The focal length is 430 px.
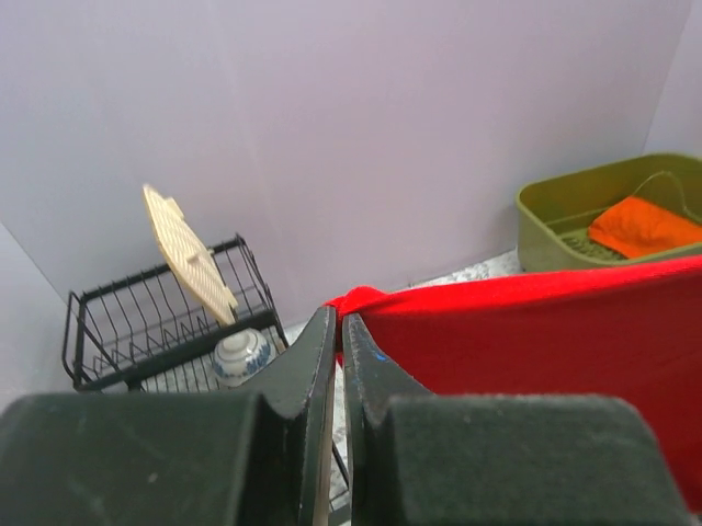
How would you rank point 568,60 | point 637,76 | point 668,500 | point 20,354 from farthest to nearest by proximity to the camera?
point 637,76 → point 568,60 → point 20,354 → point 668,500

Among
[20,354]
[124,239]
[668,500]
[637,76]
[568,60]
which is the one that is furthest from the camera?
[637,76]

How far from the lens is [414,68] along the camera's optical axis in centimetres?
68.8

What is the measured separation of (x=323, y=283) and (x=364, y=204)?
0.188 metres

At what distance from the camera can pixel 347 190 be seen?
0.777 m

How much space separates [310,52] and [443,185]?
0.354 metres

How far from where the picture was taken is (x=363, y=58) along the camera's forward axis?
65.7 cm

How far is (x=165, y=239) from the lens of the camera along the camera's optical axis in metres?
0.499

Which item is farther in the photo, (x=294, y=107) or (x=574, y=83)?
(x=574, y=83)

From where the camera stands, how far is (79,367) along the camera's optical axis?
1.992 feet

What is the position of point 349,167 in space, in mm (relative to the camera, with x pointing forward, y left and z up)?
(754, -12, 175)

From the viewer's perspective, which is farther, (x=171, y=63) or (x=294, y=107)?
(x=294, y=107)

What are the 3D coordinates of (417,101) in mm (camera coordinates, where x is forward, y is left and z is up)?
(721, -126, 279)

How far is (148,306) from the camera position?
76.9 cm

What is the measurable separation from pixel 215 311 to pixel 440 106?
0.508 metres

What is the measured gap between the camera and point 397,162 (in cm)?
77.5

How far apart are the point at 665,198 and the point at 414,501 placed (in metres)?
1.105

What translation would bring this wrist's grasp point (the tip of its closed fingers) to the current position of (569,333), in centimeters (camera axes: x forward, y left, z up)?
(0.2, -8.2, -0.6)

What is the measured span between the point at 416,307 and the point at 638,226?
925 millimetres

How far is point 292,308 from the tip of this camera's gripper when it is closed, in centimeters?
75.8

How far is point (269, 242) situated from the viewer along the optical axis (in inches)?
31.21

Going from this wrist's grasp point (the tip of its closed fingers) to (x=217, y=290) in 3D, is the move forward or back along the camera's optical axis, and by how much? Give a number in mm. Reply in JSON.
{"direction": "forward", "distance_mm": 425}

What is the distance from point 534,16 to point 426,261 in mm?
480

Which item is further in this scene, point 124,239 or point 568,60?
point 568,60

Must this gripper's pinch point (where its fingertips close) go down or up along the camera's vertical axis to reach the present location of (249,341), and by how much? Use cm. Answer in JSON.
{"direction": "down", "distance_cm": 11.6}

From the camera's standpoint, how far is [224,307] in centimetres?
56.8

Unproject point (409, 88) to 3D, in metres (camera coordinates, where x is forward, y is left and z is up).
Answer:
(0.704, -0.111, 0.294)
